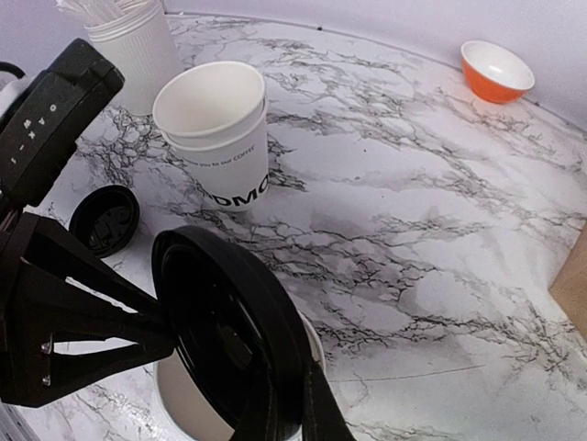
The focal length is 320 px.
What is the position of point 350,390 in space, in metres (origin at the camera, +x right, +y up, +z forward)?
(0.052, -0.137, 0.224)

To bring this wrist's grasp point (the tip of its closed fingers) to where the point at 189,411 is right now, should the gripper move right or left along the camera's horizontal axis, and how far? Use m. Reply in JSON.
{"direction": "left", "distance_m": 0.051}

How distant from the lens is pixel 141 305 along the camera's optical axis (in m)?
0.14

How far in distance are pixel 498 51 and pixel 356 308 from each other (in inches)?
17.04

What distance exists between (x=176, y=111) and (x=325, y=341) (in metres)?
0.22

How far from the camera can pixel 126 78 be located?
35.3 cm

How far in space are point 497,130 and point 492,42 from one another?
6.38 inches

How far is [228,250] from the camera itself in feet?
0.33

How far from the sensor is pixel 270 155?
1.145ft

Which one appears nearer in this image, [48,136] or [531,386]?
[48,136]

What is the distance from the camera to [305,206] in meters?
0.31

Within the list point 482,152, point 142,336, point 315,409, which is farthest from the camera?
point 482,152

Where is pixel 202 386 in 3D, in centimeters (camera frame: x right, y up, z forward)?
(-3.9, -7.9, 13.0)

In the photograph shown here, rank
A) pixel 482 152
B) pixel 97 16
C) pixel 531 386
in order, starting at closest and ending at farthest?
pixel 531 386, pixel 97 16, pixel 482 152

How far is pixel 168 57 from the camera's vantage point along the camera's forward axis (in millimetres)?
369

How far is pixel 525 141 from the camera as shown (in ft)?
1.10

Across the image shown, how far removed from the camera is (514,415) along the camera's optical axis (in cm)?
18.9

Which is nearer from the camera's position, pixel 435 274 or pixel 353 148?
pixel 435 274

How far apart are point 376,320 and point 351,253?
65 mm

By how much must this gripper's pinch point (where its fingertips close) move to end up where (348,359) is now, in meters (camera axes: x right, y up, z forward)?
(0.050, -0.063, 0.143)

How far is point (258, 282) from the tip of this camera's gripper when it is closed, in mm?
34

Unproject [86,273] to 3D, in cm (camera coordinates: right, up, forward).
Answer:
(-9.1, -2.5, 12.3)

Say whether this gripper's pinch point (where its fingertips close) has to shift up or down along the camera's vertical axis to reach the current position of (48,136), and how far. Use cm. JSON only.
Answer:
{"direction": "up", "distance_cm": 7.5}

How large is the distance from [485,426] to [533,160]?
1.053 feet

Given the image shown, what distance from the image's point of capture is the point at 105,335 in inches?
4.23

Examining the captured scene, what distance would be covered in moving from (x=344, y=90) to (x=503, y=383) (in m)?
0.39

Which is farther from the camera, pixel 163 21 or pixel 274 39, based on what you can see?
pixel 274 39
